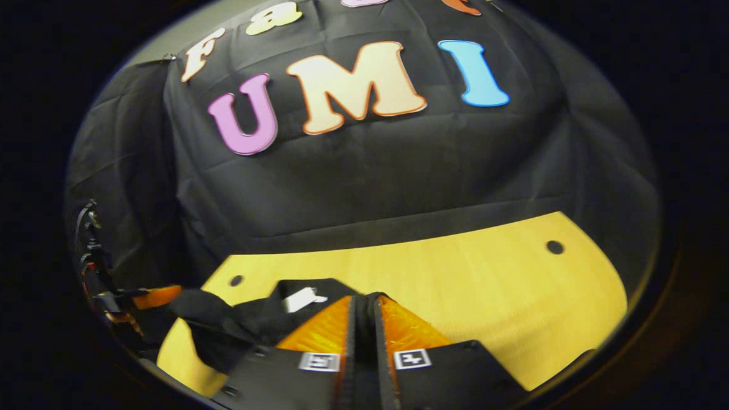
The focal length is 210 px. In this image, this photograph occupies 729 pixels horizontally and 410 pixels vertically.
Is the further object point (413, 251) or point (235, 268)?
point (235, 268)

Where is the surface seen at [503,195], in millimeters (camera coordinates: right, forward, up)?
(493, 608, 53)

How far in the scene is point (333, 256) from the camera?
0.52m

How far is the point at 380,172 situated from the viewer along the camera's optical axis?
2.055 feet

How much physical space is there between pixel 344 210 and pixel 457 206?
1.260 ft

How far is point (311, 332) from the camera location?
0.267 ft

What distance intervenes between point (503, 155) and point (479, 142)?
0.341 feet

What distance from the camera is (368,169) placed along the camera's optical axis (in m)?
0.63

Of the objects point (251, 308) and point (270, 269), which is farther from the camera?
point (270, 269)

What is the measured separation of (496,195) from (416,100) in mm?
439

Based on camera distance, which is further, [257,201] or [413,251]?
[257,201]

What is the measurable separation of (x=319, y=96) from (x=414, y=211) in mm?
518

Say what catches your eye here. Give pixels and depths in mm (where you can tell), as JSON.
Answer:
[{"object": "black wall", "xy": [367, 188], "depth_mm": 653}, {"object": "white tag", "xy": [302, 299], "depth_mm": 370}, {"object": "garment", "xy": [243, 322]}]

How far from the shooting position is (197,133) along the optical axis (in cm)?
59.5

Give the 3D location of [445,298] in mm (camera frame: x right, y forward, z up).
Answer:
(145, 306, -181)

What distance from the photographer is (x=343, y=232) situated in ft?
2.40

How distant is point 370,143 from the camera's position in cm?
59.1

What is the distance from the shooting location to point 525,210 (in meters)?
0.61
